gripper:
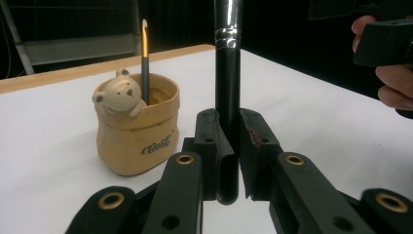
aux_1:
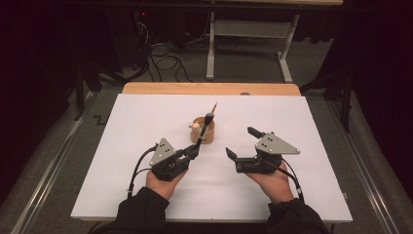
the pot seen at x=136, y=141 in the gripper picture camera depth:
19 cm
